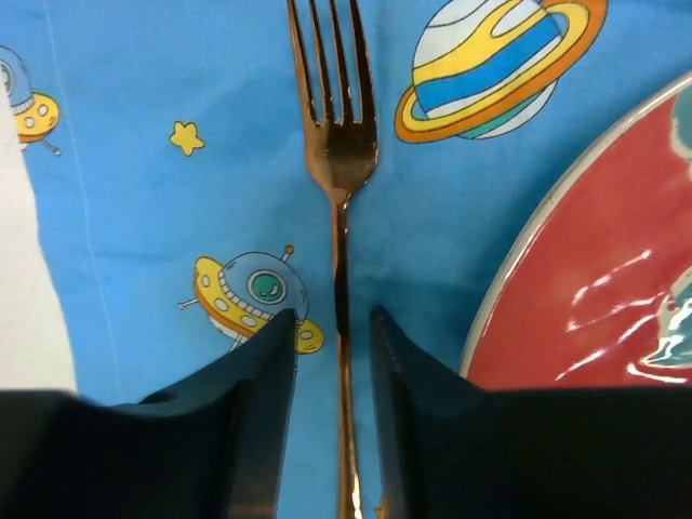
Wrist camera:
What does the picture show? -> A gripper is over a metal fork lying on a blue space-themed cloth, with part of a red plate on the right.
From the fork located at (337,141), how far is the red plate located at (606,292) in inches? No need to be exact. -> 3 inches
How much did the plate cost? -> I can't tell from the photo.
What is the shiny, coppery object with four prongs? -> It is a fork.
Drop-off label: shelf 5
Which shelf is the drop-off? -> Shelf 5
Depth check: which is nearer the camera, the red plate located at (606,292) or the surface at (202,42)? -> The red plate located at (606,292)
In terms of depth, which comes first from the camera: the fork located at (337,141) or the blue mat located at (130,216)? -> The fork
